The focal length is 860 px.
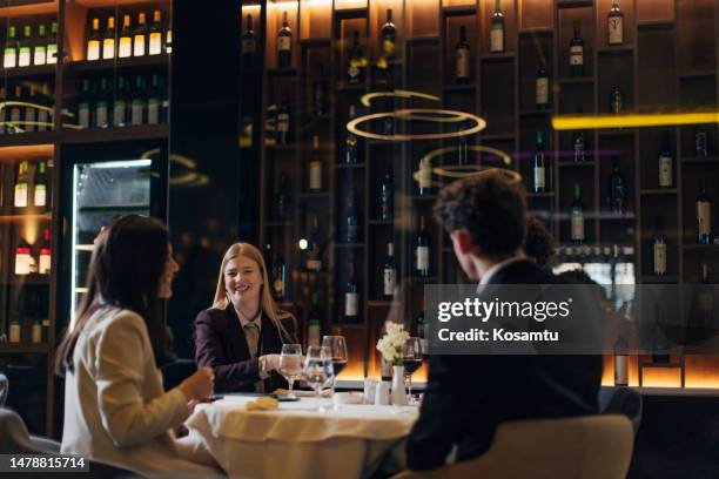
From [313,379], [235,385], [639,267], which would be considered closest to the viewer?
[313,379]

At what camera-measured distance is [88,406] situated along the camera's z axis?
81.1 inches

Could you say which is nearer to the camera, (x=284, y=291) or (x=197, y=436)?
(x=197, y=436)

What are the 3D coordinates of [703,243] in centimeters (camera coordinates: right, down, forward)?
(181, 2, 454)

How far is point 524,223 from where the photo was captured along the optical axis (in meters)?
2.04

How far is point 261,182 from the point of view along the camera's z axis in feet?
16.5

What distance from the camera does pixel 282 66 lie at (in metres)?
5.11

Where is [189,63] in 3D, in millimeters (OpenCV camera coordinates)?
(-969, -1003, 4910)

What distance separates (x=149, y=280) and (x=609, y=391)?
166 cm

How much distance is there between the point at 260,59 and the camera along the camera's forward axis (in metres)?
5.08

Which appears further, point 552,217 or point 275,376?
point 552,217

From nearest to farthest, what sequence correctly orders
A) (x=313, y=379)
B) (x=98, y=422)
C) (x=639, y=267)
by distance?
(x=98, y=422) < (x=313, y=379) < (x=639, y=267)

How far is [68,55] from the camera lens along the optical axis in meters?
5.22

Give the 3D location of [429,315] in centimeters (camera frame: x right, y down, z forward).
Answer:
(40, 43, 488)

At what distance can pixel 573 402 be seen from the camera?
186cm

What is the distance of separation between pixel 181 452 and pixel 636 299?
2.88 meters

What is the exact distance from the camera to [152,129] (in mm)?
4938

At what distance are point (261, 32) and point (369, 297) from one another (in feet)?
5.55

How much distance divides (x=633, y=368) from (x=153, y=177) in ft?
9.46

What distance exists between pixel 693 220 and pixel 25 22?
4.19 meters

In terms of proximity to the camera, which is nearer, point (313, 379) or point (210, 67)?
point (313, 379)

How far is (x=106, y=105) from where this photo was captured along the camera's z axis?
514cm

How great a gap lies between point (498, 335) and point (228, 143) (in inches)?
72.4
